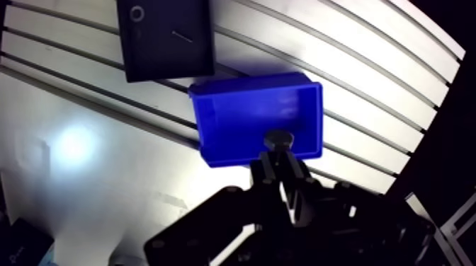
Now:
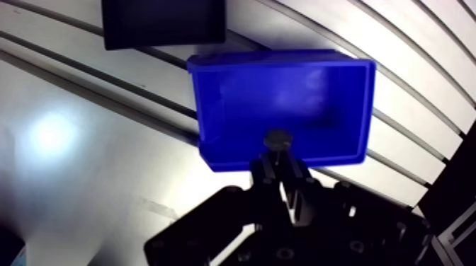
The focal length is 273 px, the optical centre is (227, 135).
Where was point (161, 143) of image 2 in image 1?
[170, 148]
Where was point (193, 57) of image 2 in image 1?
[192, 85]
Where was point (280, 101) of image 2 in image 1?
[260, 114]
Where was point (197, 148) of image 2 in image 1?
[198, 151]
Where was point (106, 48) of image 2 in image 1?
[127, 81]
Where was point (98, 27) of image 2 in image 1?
[118, 62]
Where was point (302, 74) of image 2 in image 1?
[274, 92]
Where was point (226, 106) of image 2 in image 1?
[218, 119]
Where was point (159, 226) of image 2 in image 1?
[172, 214]
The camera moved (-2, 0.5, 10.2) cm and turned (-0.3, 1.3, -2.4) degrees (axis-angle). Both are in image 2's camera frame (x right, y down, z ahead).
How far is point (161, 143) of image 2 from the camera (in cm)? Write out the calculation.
In image 1: (170, 148)
Lens distortion: small
Without the rotation = (170, 148) rotated by (0.3, -1.3, 2.4) degrees = (163, 144)
Shift in x = 163 - 161 = 2 px, too small to triangulate
Depth ≈ 31.6 cm
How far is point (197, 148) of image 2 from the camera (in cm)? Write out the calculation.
In image 1: (198, 151)
Lens distortion: small
Without the rotation = (198, 151) rotated by (0.3, -1.3, 2.4) degrees = (191, 148)
Shift in x = 191 - 197 = -6 px, too small to triangulate
Depth ≈ 31.6 cm
